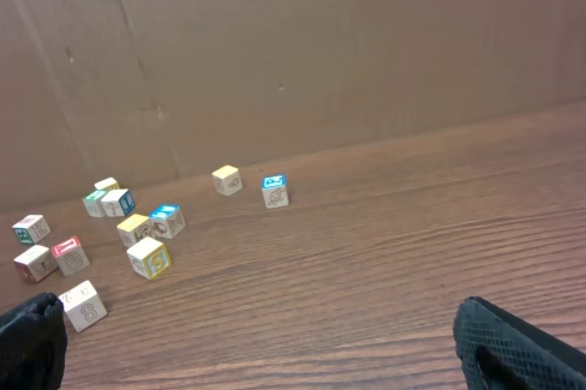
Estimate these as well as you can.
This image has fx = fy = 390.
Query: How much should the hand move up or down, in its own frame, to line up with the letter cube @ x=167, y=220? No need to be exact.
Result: down by 18 centimeters
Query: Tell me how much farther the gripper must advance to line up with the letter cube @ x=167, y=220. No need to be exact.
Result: ~33 centimeters
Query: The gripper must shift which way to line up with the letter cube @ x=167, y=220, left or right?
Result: left
